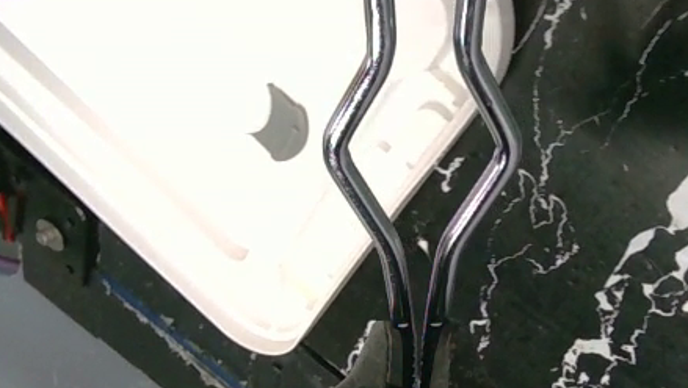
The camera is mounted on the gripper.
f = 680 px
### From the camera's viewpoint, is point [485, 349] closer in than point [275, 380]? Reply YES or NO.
YES

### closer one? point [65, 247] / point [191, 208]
point [191, 208]

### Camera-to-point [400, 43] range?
approximately 8.6 inches

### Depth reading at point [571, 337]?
approximately 9.2 inches

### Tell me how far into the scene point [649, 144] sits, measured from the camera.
approximately 7.4 inches

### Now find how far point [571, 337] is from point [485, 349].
approximately 1.5 inches

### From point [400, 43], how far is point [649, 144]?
approximately 3.3 inches

